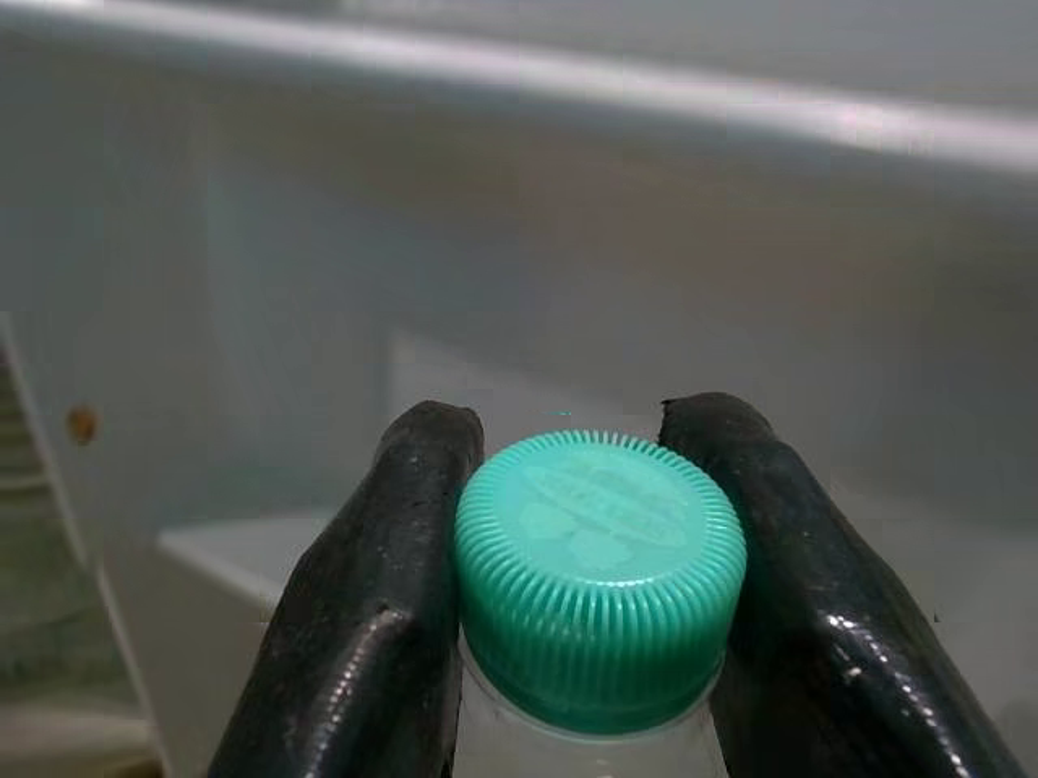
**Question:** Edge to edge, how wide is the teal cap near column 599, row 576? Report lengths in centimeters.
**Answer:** 2.7cm

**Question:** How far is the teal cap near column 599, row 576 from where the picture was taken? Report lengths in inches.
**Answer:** 2.4in

